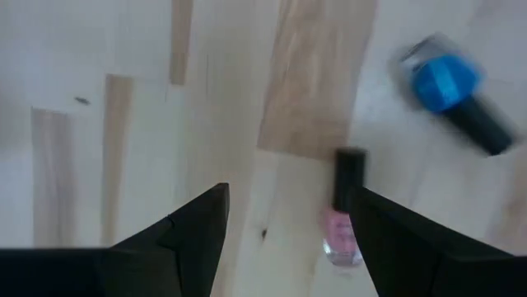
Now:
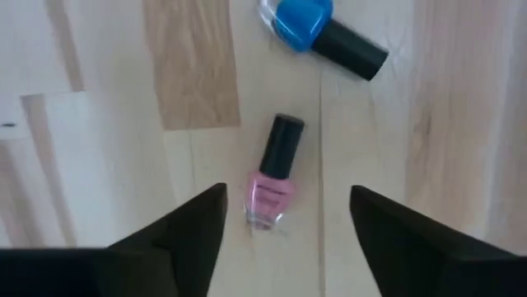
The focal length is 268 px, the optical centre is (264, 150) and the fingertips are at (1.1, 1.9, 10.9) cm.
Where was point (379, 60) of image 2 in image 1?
[502, 142]
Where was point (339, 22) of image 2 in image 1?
[479, 101]
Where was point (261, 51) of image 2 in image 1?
[385, 98]
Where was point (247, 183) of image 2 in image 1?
[325, 220]
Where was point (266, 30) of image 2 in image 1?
[399, 81]
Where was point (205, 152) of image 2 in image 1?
[293, 180]
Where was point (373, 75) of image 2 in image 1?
[496, 153]
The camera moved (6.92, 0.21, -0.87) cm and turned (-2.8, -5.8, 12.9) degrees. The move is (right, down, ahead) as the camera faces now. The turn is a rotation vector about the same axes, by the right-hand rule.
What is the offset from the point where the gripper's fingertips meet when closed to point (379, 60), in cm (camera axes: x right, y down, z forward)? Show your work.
Same point in image 1: (502, 142)
Lens distortion: small
Without the rotation = (502, 142) rotated by (2.8, 5.8, -12.9) degrees = (547, 65)
Shift in x = 547 − 379 = 168 px
Pixels from centre = 547 − 264 = 283 px
Depth = (focal length × move right − pixels from centre × move ahead) / shift = (268 × 6.92 − 283 × (-0.87)) / 168 = (1854.56 − (-246.21)) / 168 = 2100.77 / 168 = 12.5 cm
Right of the camera = (x − centre x) × depth / focal length = (379 − 264) × 12.5 / 268 = 5.4 cm
Down from the camera = (y − centre y) × depth / focal length = (60 − 150) × 12.5 / 268 = -4.2 cm
Offset = (right, down, depth) − fingertips = (5.4, -4.2, 12.5) − (1.1, 1.9, 10.9) = (4.3, -6.1, 1.6) cm
If I closed now, would that point be between the fingertips? no
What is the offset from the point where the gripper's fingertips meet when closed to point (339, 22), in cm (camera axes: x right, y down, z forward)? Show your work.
Same point in image 1: (479, 101)
Lens distortion: small
Without the rotation = (479, 101) rotated by (2.8, 5.8, -12.9) degrees = (511, 27)
Shift in x = 511 − 339 = 172 px
Pixels from centre = 511 − 264 = 247 px
Depth = (focal length × move right − pixels from centre × move ahead) / shift = (268 × 6.92 − 247 × (-0.87)) / 172 = (1854.56 − (-214.89)) / 172 = 2069.45 / 172 = 12.0 cm
Right of the camera = (x − centre x) × depth / focal length = (339 − 264) × 12.0 / 268 = 3.4 cm
Down from the camera = (y − centre y) × depth / focal length = (22 − 150) × 12.0 / 268 = -5.7 cm
Offset = (right, down, depth) − fingertips = (3.4, -5.7, 12.0) − (1.1, 1.9, 10.9) = (2.3, -7.6, 1.1) cm
If I closed now, would that point be between the fingertips? no
